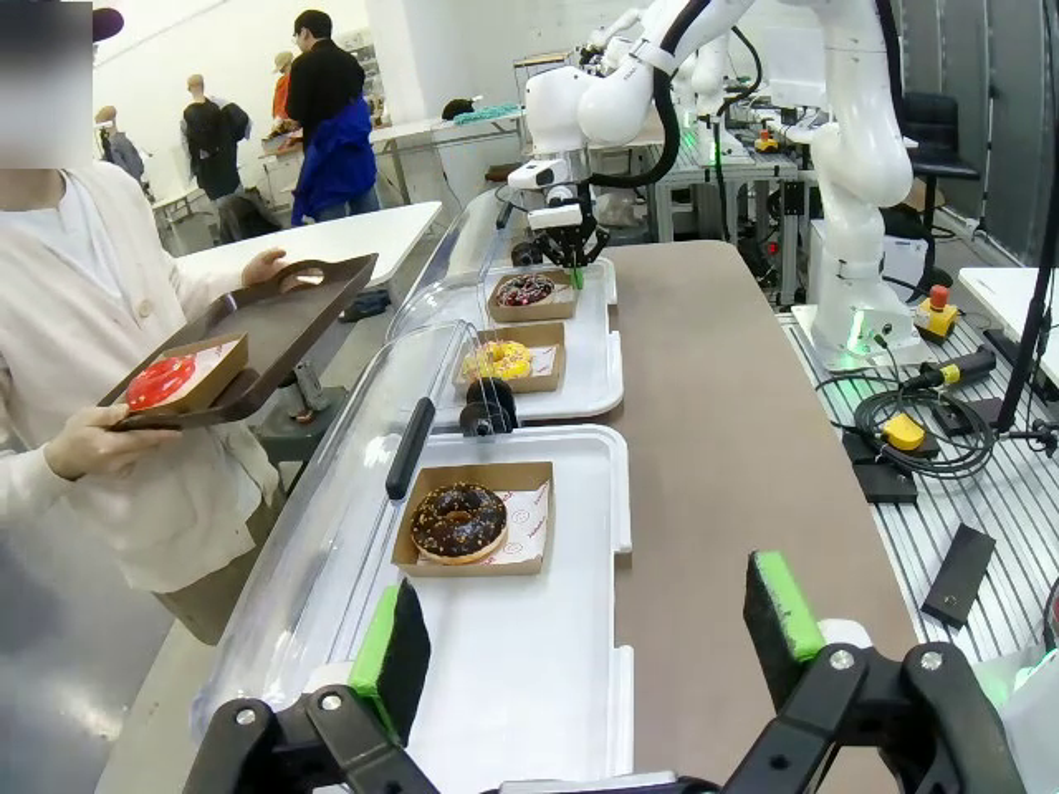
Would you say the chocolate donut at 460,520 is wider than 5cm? yes
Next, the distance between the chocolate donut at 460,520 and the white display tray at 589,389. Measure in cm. 25.6cm
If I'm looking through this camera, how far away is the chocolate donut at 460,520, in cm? 55.7cm
